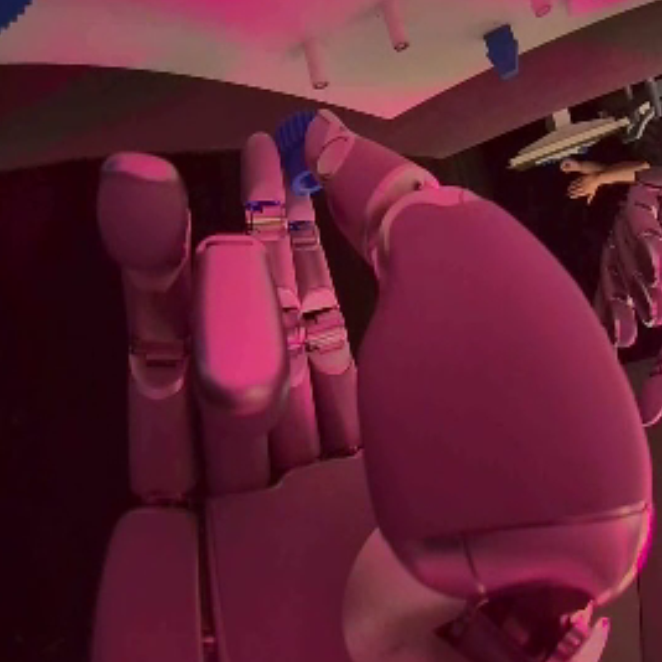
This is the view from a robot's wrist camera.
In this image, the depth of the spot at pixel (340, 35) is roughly 129 mm.
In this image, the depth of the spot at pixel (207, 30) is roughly 99 mm.
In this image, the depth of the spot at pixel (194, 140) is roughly 200 mm.
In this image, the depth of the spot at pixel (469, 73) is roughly 208 mm.
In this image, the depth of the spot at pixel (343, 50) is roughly 142 mm.
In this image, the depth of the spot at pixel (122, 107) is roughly 131 mm.
